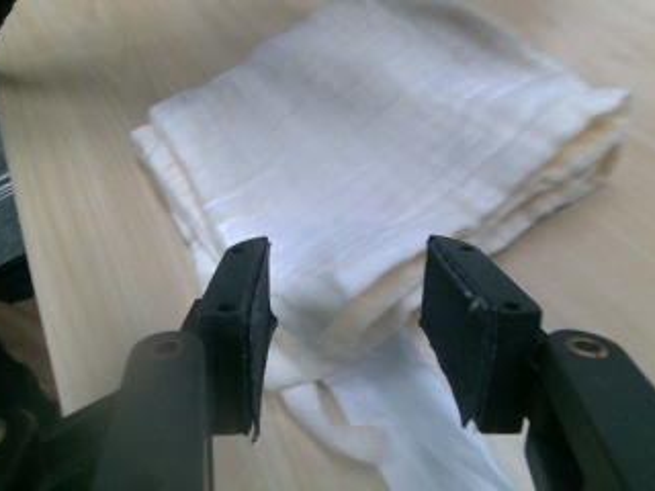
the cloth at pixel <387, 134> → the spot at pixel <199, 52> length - 138mm
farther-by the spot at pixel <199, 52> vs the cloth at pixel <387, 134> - 79mm
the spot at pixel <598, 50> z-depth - 202mm
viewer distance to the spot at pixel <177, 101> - 196mm
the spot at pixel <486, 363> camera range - 73mm
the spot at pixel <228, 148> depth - 178mm
